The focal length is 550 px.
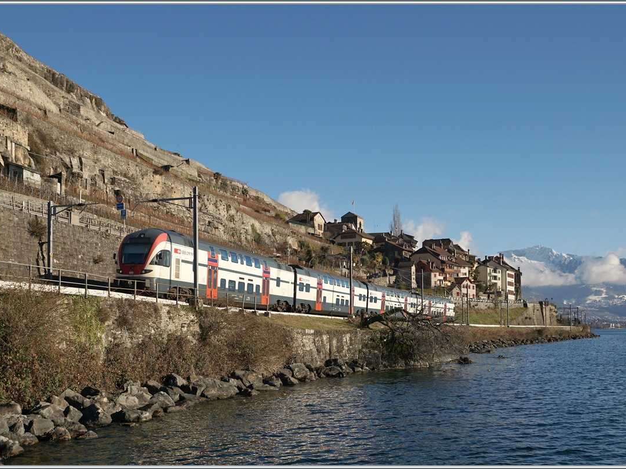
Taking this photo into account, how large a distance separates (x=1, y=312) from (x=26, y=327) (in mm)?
959

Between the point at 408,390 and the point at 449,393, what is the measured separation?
219 cm

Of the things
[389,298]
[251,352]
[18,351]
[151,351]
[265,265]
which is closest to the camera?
[18,351]

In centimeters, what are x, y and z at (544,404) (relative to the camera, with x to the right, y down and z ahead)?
(1175, 863, 2780)

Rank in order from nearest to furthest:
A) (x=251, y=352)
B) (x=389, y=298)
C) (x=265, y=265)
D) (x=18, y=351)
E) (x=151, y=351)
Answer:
(x=18, y=351) → (x=151, y=351) → (x=251, y=352) → (x=265, y=265) → (x=389, y=298)

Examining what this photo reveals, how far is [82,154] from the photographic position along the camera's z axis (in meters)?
65.9

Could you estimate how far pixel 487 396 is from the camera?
29.2 m

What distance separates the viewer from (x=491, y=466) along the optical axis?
16224 mm

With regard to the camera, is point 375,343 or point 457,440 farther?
point 375,343

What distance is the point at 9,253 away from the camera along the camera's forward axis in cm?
3368

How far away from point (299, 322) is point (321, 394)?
36.7 ft

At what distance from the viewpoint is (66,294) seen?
21.8 m

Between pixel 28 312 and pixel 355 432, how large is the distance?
12533 mm

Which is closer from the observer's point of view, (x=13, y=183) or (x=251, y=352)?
(x=251, y=352)

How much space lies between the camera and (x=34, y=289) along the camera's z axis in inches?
807

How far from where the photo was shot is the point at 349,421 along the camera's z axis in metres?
22.1

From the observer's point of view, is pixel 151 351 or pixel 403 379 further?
pixel 403 379

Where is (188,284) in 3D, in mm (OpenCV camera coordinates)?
(-7330, 2968, 32286)

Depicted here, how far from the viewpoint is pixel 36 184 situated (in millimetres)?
47930

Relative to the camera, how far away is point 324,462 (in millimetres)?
16420

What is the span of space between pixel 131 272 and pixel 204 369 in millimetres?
7233

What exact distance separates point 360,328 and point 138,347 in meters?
23.9

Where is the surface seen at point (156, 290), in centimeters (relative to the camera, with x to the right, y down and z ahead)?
(-778, 281, 2738)
